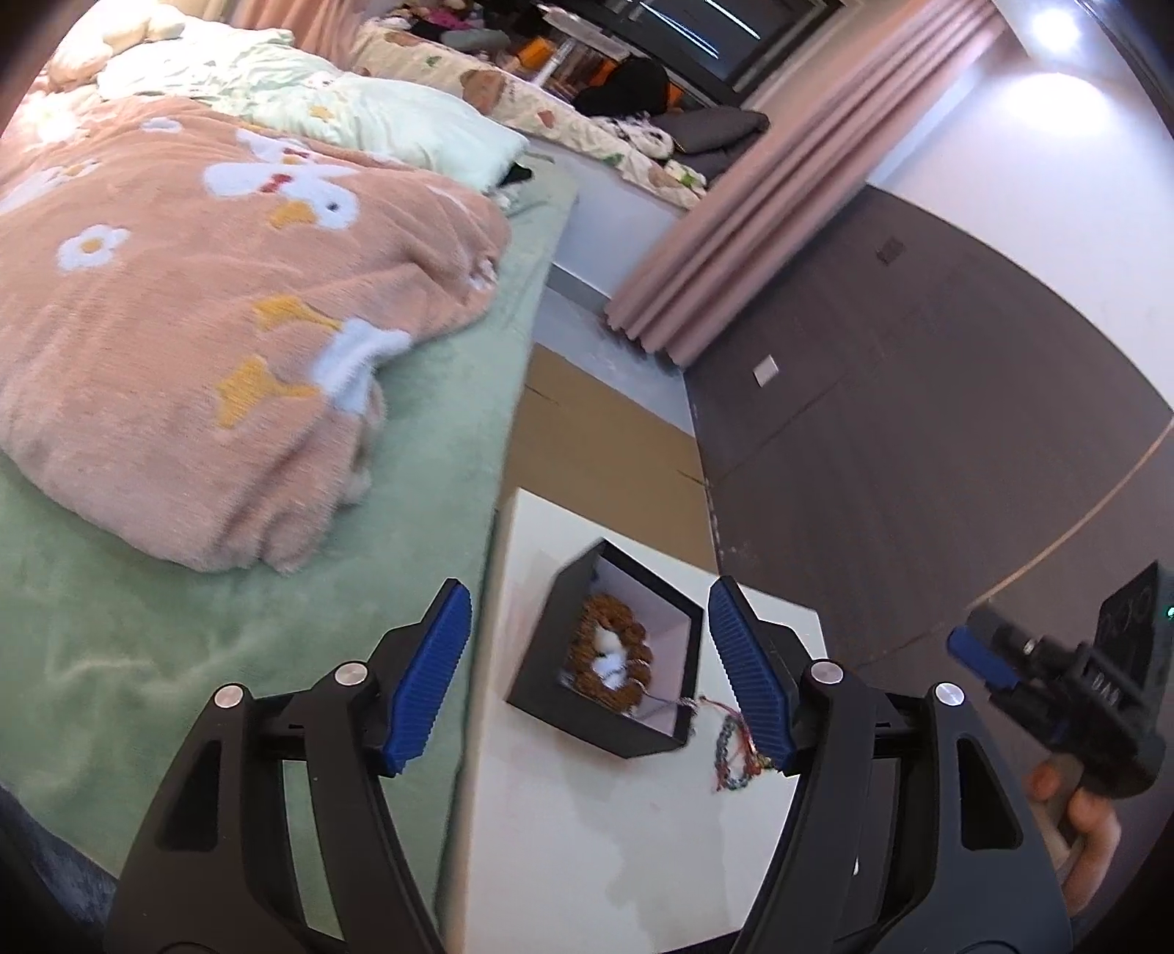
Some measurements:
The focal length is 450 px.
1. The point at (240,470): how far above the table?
58 mm.
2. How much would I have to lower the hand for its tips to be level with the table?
167 mm.
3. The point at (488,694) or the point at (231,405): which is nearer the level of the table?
The point at (488,694).
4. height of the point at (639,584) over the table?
44 mm.
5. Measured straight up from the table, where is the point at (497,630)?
0 mm.
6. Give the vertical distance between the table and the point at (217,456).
62 mm.
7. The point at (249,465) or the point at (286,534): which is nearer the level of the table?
The point at (286,534).
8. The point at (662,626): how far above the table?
28 mm.
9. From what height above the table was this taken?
266 mm.
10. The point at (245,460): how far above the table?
59 mm.
